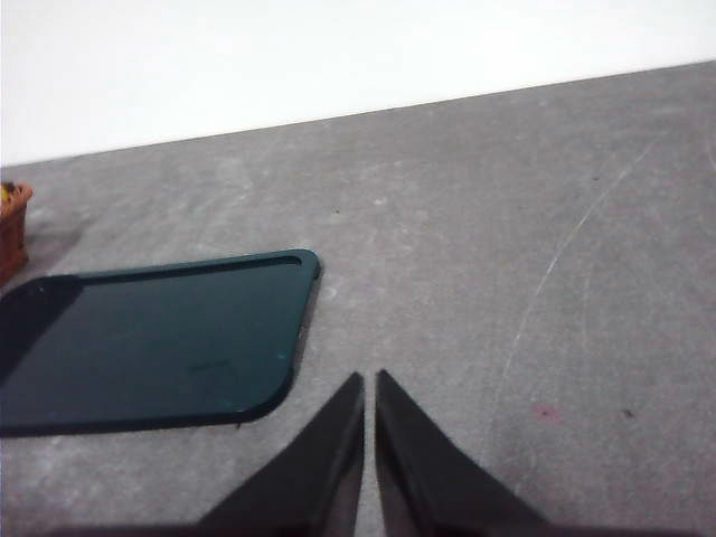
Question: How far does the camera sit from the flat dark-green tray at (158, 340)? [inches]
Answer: 13.5 in

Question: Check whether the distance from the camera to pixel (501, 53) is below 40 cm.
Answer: No

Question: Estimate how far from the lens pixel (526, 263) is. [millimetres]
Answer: 351 mm

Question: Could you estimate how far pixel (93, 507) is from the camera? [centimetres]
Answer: 24.5 cm

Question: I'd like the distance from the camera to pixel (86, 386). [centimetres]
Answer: 31.5 cm

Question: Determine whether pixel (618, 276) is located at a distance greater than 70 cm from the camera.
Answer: No

